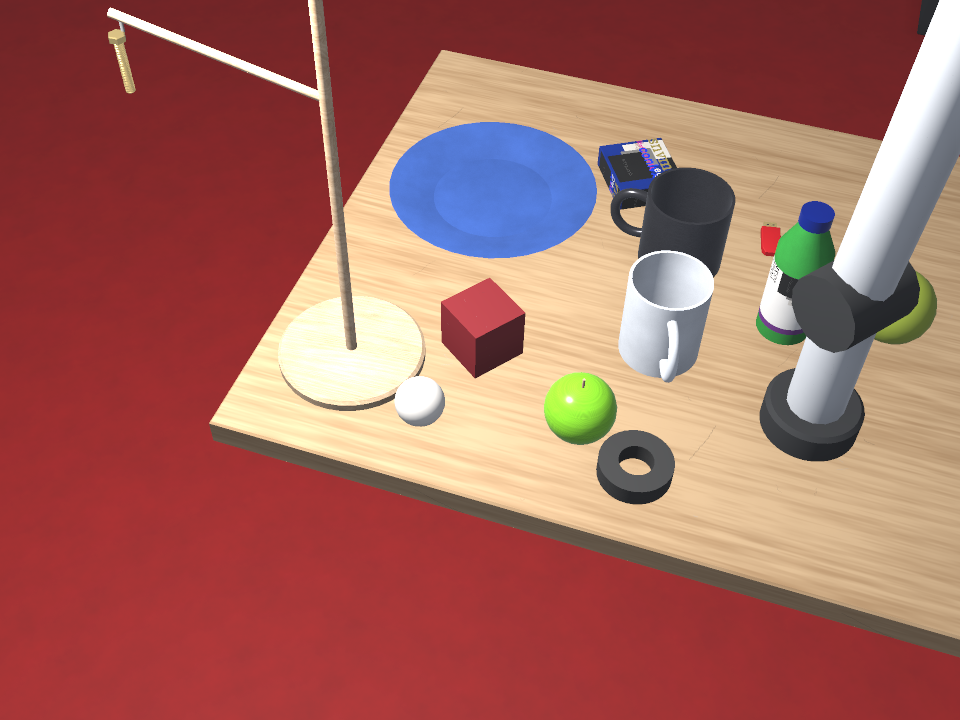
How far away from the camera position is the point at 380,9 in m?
2.884

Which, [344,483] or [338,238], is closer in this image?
[338,238]

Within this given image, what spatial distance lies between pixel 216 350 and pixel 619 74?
120.2 cm

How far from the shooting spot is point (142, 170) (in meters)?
2.463

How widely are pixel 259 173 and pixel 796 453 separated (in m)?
1.684

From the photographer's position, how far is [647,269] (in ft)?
3.599

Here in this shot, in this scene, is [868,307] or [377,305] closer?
[868,307]

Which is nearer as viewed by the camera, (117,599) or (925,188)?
(925,188)

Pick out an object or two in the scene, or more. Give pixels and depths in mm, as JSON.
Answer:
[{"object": "bottle", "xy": [792, 265], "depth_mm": 1063}, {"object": "block", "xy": [482, 327], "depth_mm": 1069}]

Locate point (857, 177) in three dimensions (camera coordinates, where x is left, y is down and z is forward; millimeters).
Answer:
(-430, -208, 1308)

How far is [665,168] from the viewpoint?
127.1 cm

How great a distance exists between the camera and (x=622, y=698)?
1.693 meters

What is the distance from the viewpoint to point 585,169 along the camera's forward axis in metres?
1.282

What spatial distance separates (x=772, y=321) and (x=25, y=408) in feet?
4.675

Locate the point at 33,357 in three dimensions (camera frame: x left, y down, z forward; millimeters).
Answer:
(820, -5, 2112)

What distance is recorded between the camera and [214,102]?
262.3cm

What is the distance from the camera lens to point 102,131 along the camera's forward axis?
254.8cm

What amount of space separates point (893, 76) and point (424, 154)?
1.821 m
